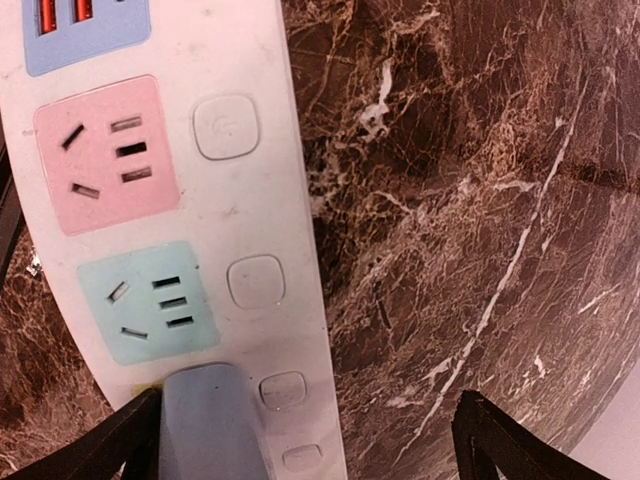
<question>Not the length, the width: how wide is the power button? (in cm)</question>
<answer>1.5 cm</answer>
<question>How far does the white power strip at <152, 130> sit from the power button at <225, 120>? (in cm)</question>
<answer>1.7 cm</answer>
<question>How far does the power button lie from the point of view of this shot? (in cm)</question>
<answer>7.5 cm</answer>
